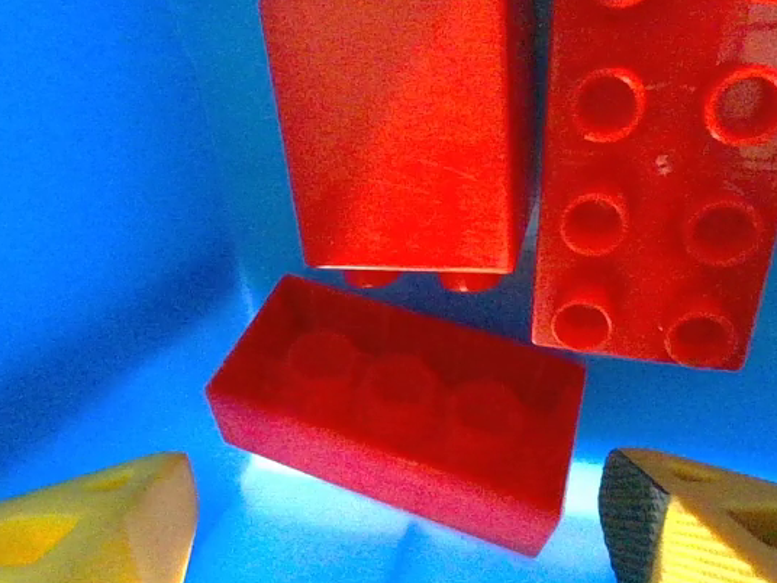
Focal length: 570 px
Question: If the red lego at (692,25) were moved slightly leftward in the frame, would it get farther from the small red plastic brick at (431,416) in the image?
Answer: No

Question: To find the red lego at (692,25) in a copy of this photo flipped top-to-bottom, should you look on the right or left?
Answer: Right

